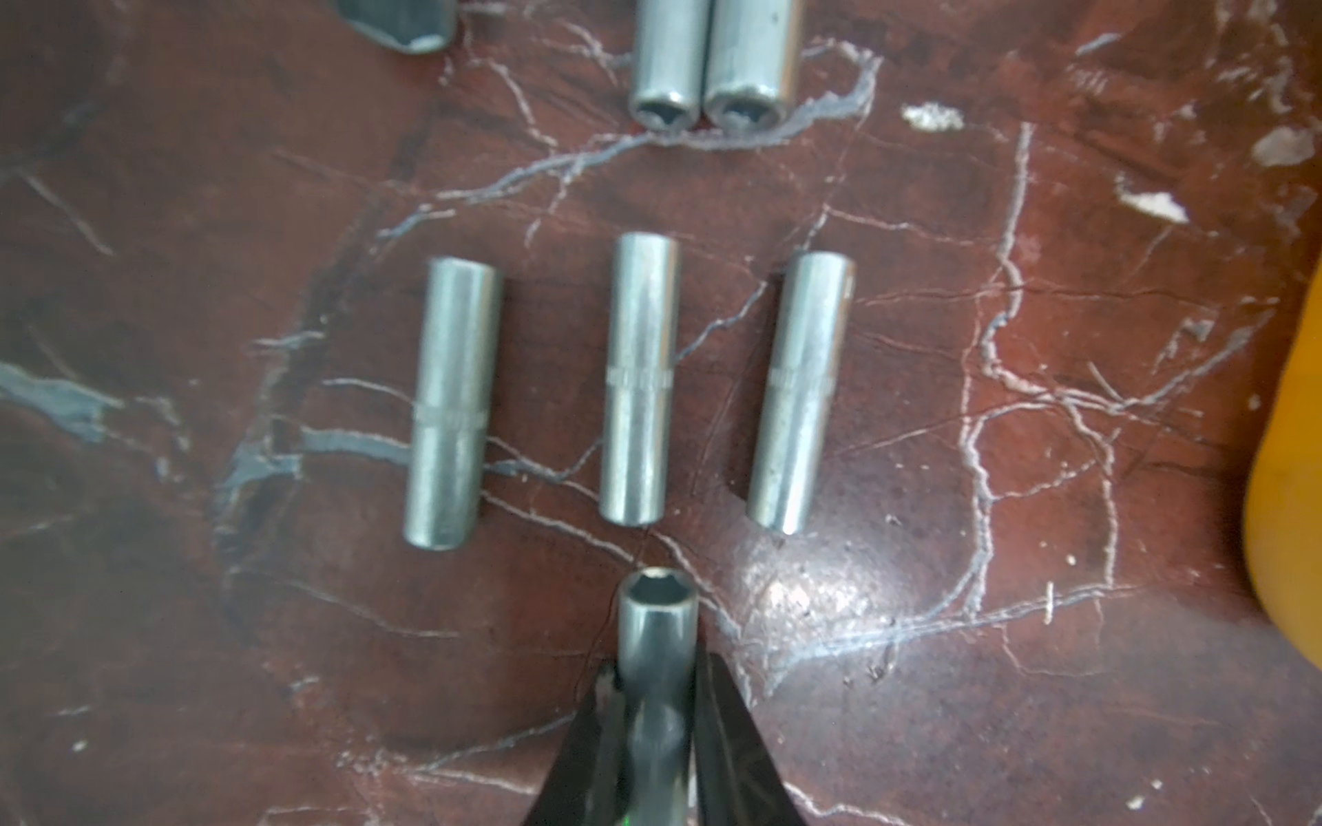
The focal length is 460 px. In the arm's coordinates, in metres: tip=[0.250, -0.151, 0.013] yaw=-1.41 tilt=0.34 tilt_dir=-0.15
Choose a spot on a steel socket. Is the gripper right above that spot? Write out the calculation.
Steel socket: pixel (655, 621)
Where the gripper would land: (660, 673)
Gap right in the image ~ -0.002 m
Gap up in the image ~ 0.018 m
Image right, in the arm's axes = (cos(yaw), sin(yaw)) = (cos(-1.41), sin(-1.41)) = (0.160, -0.987)
Image up, in the arm's axes = (-sin(yaw), cos(yaw)) = (0.987, 0.160)
Move = gap right * image right + gap up * image up = -0.002 * (0.160, -0.987) + 0.018 * (0.987, 0.160) = (0.017, 0.005) m
Target = tip + move = (0.250, -0.151) + (0.017, 0.005) = (0.267, -0.146) m
Length of the move = sqrt(0.017**2 + 0.005**2) = 0.018 m
Lined up (within 0.02 m)? 0.018 < 0.02, so yes
